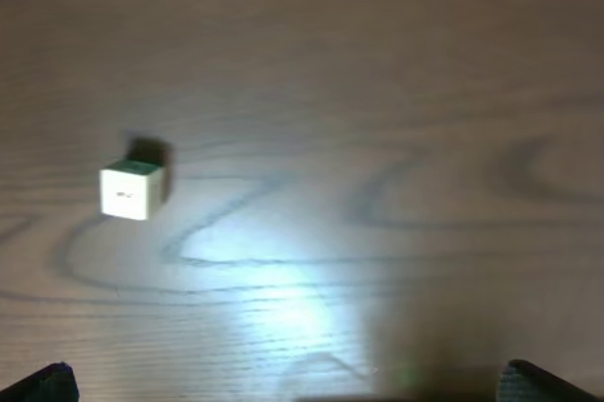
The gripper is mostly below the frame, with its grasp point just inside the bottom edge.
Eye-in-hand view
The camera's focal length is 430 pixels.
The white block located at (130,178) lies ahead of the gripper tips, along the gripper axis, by 7 in.
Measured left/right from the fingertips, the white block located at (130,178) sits 4 in left.
